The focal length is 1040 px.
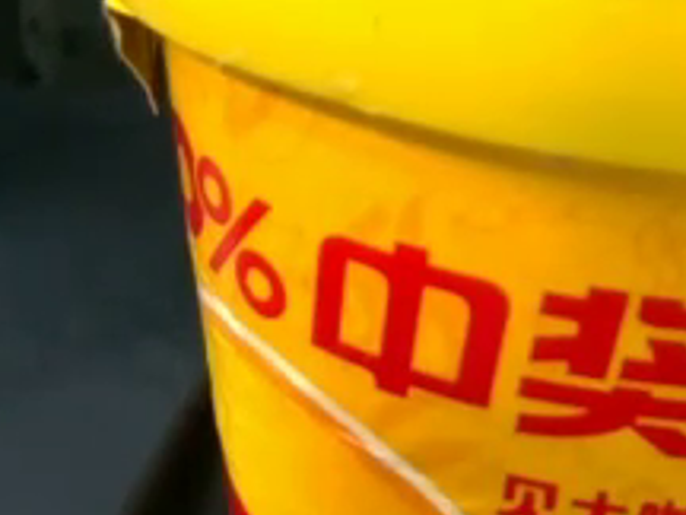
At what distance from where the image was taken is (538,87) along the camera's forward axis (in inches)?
1.82

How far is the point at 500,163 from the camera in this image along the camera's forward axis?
4.9 cm

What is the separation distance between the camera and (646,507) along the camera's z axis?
56mm

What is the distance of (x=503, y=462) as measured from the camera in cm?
5.7

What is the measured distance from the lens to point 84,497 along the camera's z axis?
0.345m

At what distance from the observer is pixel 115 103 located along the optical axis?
1.763 ft

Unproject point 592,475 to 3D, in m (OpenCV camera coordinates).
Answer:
(0.014, 0.012, 0.056)

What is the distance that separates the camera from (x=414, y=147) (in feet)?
0.166

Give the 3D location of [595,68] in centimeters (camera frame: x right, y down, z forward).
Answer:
(1.1, -0.8, 4.6)

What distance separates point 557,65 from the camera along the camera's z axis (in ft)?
0.151

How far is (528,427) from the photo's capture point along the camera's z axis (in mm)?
56

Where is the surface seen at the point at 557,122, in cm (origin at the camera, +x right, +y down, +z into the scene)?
(1.0, -0.6, 4.6)
